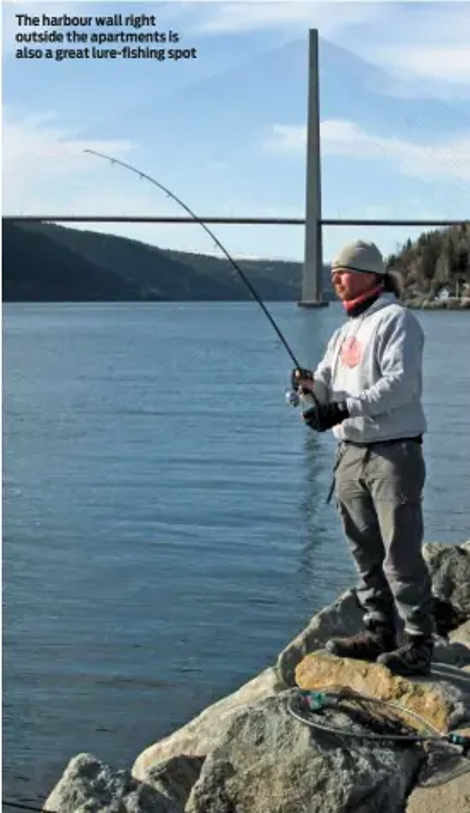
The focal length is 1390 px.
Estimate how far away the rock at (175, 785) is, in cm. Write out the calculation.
Edges: (204, 756), (179, 808)
Actual span: about 17.1 cm
Apparent span = sqrt((204 - 179)^2 + (808 - 756)^2) = 58 px
Depth = focal length * actual span / apparent span = 1390 * 17.1 / 58 = 409.8 cm
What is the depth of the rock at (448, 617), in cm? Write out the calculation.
Edges: (445, 600), (445, 637)
Actual span: about 16.7 cm
Apparent span = 637 - 600 = 37 px
Depth = focal length * actual span / apparent span = 1390 * 16.7 / 37 = 627.4 cm
